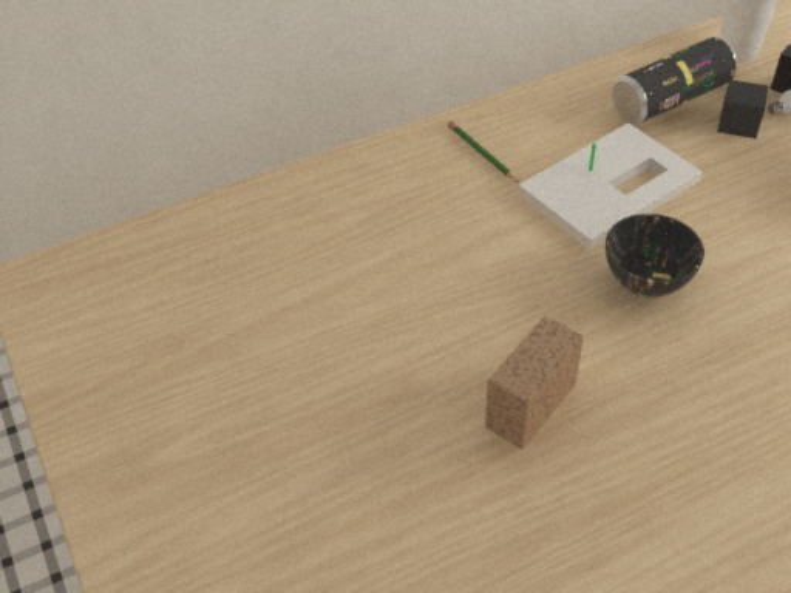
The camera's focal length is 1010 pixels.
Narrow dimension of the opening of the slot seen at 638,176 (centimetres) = 2.5
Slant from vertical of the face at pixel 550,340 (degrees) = 90
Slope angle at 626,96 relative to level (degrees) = 90
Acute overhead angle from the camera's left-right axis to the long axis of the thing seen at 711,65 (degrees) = 32
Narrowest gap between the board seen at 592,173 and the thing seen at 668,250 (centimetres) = 2.8
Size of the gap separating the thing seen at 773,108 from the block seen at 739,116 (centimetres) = 0.6
